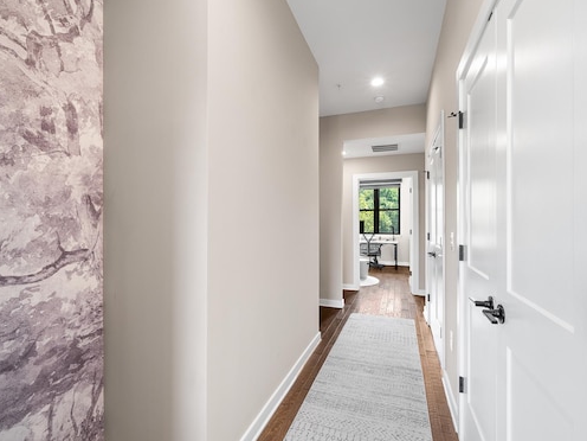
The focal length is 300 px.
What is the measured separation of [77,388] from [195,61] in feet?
5.18

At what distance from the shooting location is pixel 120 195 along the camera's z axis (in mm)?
1419

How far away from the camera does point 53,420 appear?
1.27 m

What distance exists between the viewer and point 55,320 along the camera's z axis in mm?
1267

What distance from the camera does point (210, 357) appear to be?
50.8 inches

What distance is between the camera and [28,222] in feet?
3.87

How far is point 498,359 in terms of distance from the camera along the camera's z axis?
1.09m

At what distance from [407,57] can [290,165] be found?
1.76 m

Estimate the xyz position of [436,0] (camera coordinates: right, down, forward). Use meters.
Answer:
(1.03, -1.59, 2.17)

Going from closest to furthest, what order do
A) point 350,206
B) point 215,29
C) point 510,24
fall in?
point 510,24, point 215,29, point 350,206

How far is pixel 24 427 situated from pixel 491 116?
2.24 m

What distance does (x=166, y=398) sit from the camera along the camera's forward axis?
1.33 meters

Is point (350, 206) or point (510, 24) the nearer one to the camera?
point (510, 24)

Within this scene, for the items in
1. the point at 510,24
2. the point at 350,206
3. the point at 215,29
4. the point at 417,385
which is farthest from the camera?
the point at 350,206

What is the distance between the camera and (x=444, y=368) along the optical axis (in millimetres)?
2294

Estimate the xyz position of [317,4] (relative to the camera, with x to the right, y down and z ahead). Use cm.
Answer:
(18, -161, 222)

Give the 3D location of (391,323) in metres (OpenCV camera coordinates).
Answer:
(1.16, 1.22, 3.58)

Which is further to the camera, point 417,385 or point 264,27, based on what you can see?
point 417,385

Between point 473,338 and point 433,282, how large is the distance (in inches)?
71.1

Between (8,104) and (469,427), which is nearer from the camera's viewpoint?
(8,104)

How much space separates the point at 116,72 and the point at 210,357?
55.5 inches

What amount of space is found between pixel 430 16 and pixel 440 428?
2.88 meters

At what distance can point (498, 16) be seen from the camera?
3.57ft
